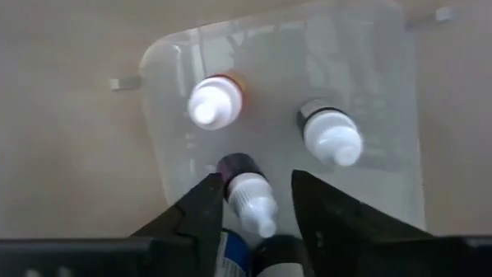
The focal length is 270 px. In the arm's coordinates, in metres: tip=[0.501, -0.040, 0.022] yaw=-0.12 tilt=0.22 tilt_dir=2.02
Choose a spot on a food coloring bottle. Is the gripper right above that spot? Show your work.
Food coloring bottle: pixel (249, 198)
Going straight down, the gripper lands at: (255, 177)
Offset right in the picture ≈ -0.001 m
Offset up in the picture ≈ 0.001 m
Picture right, in the arm's axes = (cos(yaw), sin(yaw)) = (cos(-0.12), sin(-0.12)) = (0.993, -0.120)
Picture up, in the arm's axes = (-sin(yaw), cos(yaw)) = (0.120, 0.993)
Move = offset right × picture right + offset up × picture up = -0.001 × (0.993, -0.120) + 0.001 × (0.120, 0.993) = (-0.001, 0.001) m
New position = tip + move = (0.501, -0.040) + (-0.001, 0.001) = (0.500, -0.039) m
Distance to move = √((-0.001)² + 0.001²) = 0.001 m
Lined up (within 0.02 m)? 0.001 < 0.02, so yes
